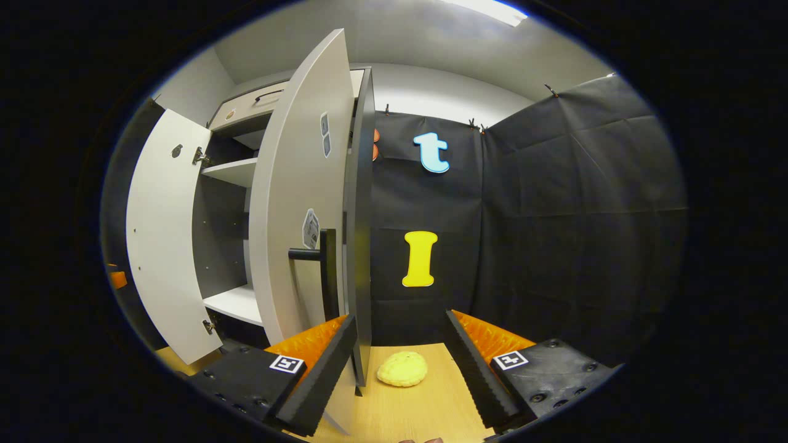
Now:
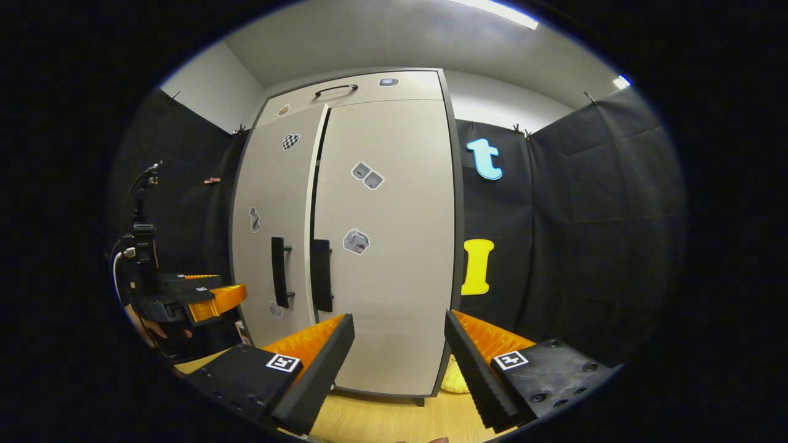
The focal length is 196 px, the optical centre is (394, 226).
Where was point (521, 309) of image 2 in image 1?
[471, 304]
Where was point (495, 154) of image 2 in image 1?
[444, 147]
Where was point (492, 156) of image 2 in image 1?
[440, 150]
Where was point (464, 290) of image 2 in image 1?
[407, 282]
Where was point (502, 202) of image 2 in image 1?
[448, 195]
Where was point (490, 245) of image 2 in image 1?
[433, 237]
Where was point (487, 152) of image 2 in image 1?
[435, 146]
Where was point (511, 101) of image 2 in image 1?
[475, 97]
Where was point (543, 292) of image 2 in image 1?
[493, 286]
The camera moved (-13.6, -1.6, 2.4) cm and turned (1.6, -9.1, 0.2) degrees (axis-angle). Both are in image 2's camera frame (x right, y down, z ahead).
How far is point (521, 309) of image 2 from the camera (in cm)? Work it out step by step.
Match in image 1: (471, 304)
Lens distortion: too large to triangulate
Depth ≈ 90.9 cm
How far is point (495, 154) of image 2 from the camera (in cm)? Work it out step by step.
Match in image 1: (444, 147)
Lens distortion: too large to triangulate
Depth ≈ 95.5 cm
